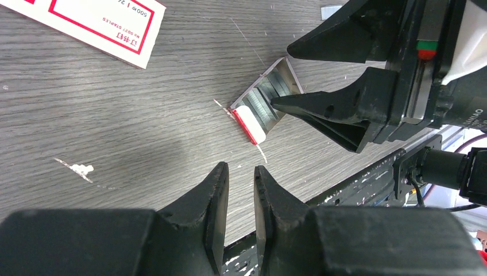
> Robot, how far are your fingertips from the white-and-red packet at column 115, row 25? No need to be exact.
10 cm
